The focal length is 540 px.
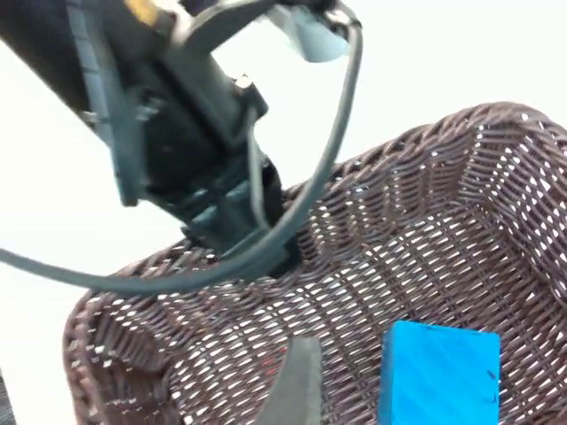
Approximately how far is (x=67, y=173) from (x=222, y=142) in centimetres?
31.9

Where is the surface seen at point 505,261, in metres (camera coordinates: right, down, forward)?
(0.159, 0.024, 0.388)

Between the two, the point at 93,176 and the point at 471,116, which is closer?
the point at 471,116

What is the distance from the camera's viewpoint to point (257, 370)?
1.257 ft

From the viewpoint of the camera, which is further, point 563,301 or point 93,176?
point 93,176

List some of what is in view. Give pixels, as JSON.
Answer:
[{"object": "blue block", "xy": [440, 373]}]

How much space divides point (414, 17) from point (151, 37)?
1.253 feet

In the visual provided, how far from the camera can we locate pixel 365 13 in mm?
518

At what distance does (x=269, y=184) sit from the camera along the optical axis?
0.268 m

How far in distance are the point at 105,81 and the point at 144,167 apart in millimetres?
41

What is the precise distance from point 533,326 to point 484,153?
0.124m

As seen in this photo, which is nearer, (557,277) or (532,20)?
(557,277)

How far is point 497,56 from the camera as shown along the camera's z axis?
0.480 metres

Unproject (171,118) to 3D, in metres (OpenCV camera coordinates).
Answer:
(-0.043, -0.043, 0.212)

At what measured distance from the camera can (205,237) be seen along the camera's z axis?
250 mm

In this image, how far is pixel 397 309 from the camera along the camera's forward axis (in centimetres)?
39.0

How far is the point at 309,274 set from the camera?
0.400m

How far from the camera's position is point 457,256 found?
15.59 inches
